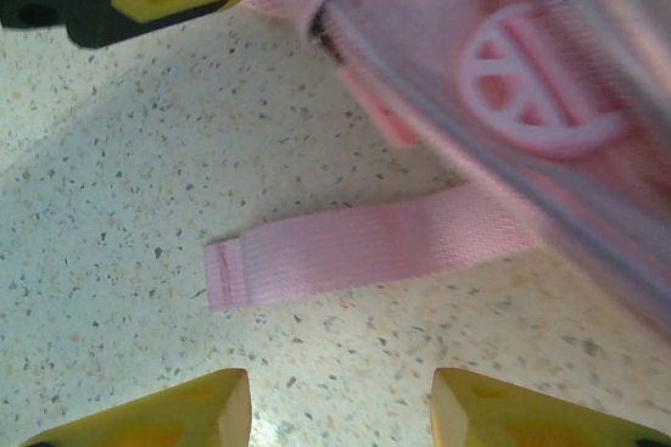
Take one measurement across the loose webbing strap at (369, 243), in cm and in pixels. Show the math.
True size ≈ 2.7 cm
Edges: (362, 206), (377, 282)
Apparent size = √((377 - 362)² + (282 - 206)²) = 77 px
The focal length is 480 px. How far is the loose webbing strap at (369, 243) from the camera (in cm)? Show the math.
Distance = focal length · true size / apparent size = 480 · 2.7 / 77 = 16.8 cm
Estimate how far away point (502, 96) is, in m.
0.094
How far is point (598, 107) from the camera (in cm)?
9.0
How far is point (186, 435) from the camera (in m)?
0.067
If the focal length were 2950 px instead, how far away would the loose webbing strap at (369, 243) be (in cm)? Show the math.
Distance = focal length · true size / apparent size = 2950 · 2.7 / 77 = 103.4 cm
